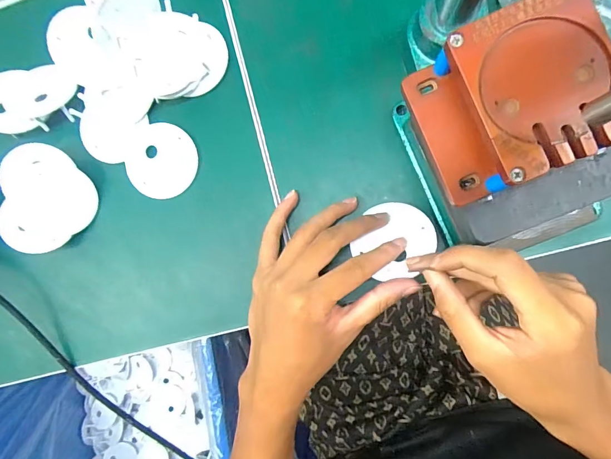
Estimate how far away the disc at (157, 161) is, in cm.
32.3
